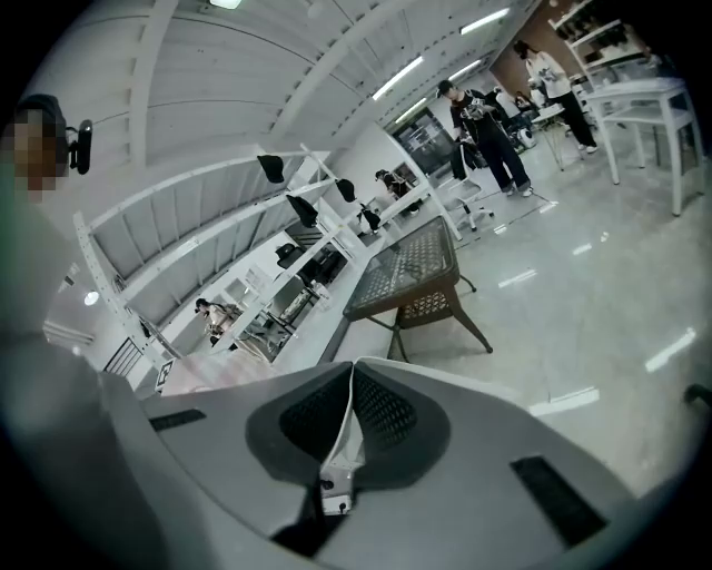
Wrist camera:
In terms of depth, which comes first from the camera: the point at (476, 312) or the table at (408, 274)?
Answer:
the table at (408, 274)
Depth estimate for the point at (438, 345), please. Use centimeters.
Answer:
100.9 cm
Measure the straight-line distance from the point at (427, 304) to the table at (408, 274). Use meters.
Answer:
0.332 m
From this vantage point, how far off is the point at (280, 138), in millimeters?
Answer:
1687 mm
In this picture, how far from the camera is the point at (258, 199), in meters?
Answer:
1.350 m
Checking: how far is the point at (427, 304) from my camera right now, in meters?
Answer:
0.955 m
